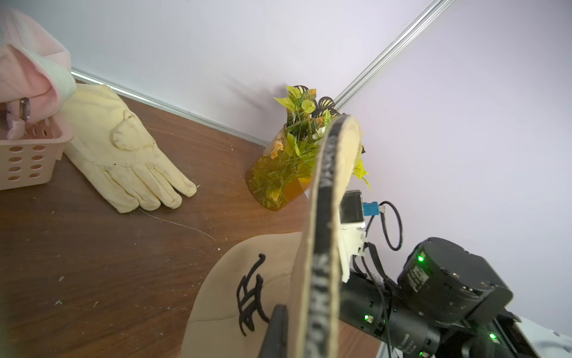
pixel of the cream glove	(124, 148)
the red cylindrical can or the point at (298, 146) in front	red cylindrical can not visible
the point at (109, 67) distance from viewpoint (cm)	37.7
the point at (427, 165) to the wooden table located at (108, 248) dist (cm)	72.5
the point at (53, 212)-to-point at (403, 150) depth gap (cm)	37.8
